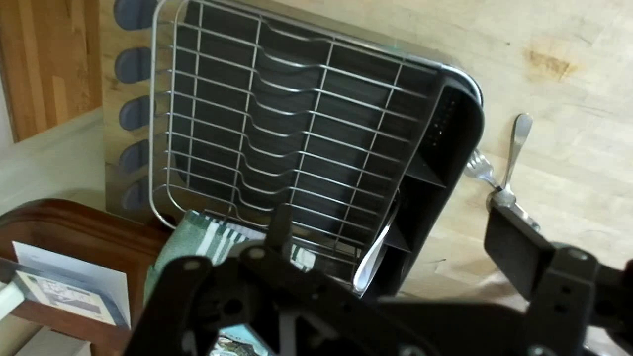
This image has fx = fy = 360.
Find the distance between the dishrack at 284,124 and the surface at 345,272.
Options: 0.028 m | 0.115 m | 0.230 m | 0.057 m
0.230 m

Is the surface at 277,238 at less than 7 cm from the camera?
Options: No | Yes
No

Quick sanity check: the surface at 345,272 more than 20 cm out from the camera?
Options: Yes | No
Yes

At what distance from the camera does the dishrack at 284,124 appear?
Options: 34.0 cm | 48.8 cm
48.8 cm

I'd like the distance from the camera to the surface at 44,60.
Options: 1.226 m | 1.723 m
1.723 m

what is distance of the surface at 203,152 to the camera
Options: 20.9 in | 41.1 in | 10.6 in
20.9 in

